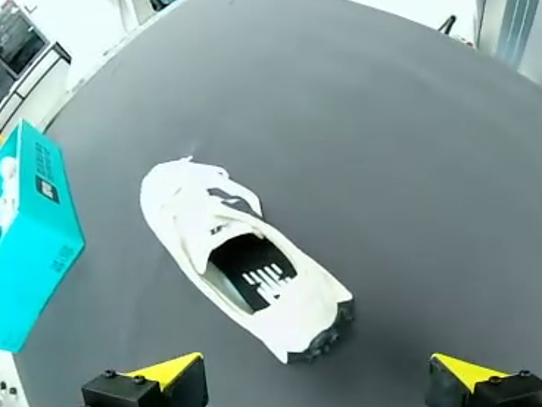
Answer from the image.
What's the camera's distance to the surface at (115, 58), in meters?
=> ~0.76 metres
Along the viewing direction, how far away is the surface at (181, 118), in meters?
=> ~0.48 metres
Guess how far the shoe at pixel (242, 257) is from the lens. (in meters)
=> ~0.30 metres
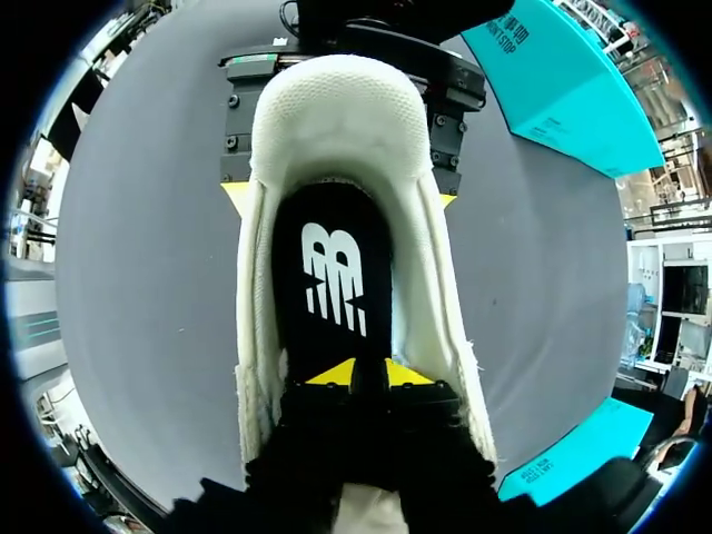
What's the camera's distance to the surface at (174, 217), in meters?
=> ~0.13 metres
Along the viewing direction, how far away is the surface at (208, 383), in meters?
=> ~0.14 metres
Guess how far the surface at (205, 142) is from the lens. (in meters)
=> ~0.13 metres
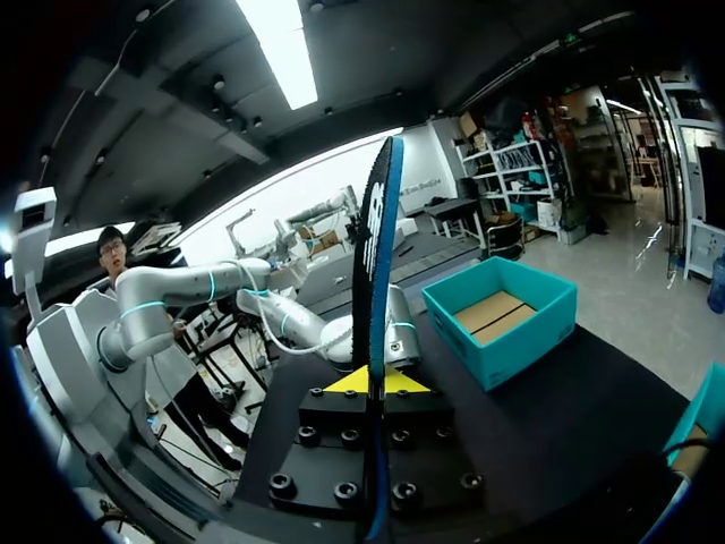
What's the camera's distance to the surface at (438, 173), in meters?
=> ~4.46 metres
Along the viewing direction, how far away is the surface at (419, 126), in meters?
=> ~4.24 metres
Guess how far the surface at (484, 146) is from the lens. (in meters)
=> ~3.58 metres
